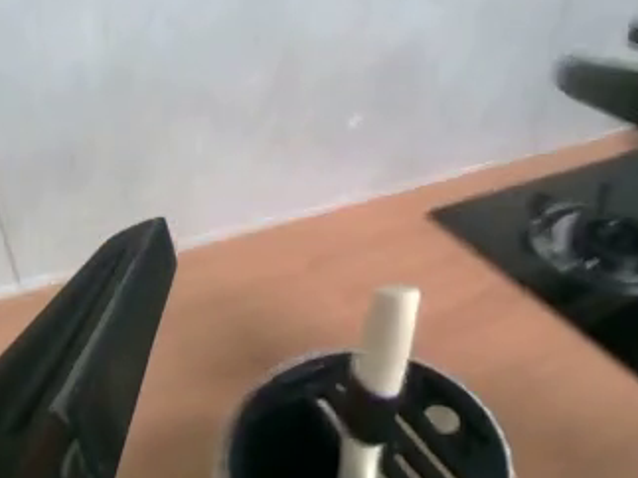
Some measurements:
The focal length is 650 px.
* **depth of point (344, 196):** 88.9 cm
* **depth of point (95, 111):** 65.8 cm
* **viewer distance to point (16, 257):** 69.9 cm
